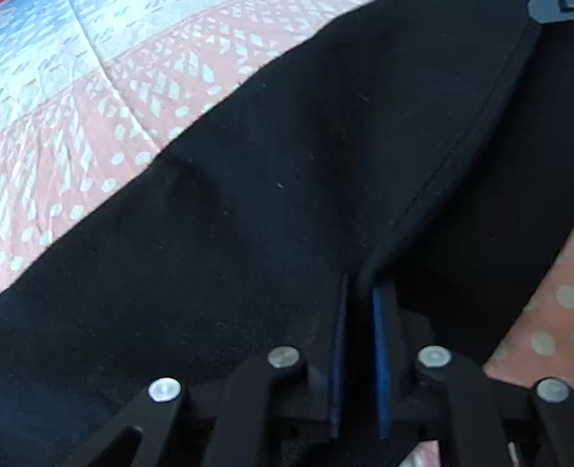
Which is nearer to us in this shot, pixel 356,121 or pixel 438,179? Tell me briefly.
Should be pixel 438,179.
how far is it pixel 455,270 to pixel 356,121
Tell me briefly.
About 8 cm.
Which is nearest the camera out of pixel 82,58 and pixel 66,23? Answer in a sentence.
The nearer one is pixel 82,58.
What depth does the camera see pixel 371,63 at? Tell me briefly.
Estimated at 19 cm.
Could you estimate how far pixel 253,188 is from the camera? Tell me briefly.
16 cm from the camera.
